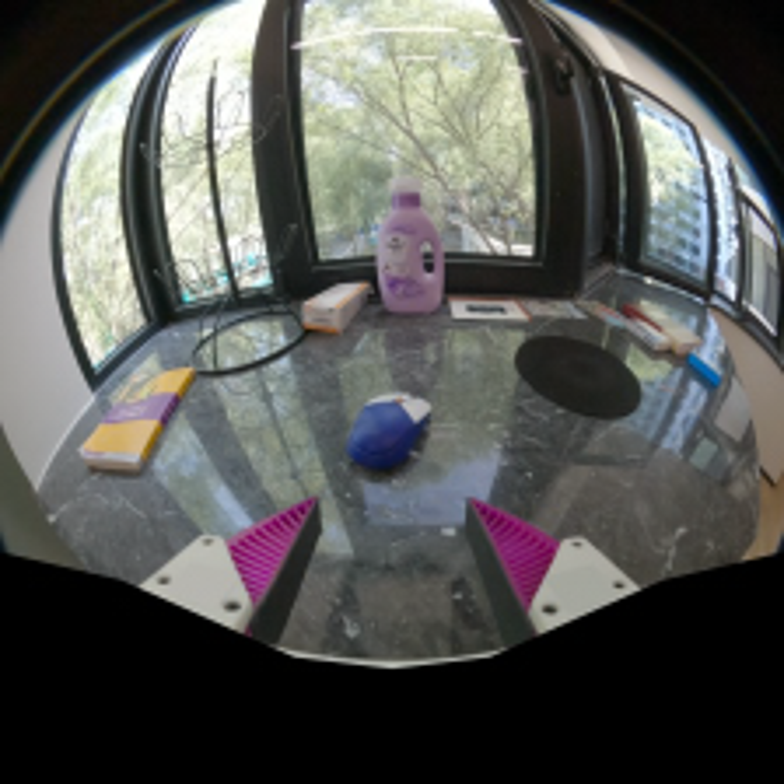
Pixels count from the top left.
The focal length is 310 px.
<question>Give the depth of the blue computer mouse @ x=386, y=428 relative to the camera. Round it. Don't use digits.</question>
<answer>twenty-eight centimetres</answer>
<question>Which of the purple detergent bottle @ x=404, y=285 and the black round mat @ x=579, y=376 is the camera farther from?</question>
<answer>the purple detergent bottle</answer>
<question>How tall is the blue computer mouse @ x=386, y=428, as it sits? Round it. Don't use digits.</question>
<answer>four centimetres</answer>
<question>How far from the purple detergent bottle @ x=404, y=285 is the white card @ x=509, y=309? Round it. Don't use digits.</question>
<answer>twenty-three centimetres</answer>
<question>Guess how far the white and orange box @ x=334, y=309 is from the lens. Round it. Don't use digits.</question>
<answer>fifty-two centimetres</answer>
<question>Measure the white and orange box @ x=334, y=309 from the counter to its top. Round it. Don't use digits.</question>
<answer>six centimetres</answer>
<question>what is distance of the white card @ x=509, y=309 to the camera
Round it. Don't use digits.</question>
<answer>fifty-nine centimetres</answer>
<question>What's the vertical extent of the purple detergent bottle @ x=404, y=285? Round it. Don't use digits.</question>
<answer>twenty-five centimetres</answer>
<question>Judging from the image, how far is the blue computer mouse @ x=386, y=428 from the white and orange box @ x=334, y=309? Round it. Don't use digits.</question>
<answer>thirty-one centimetres</answer>
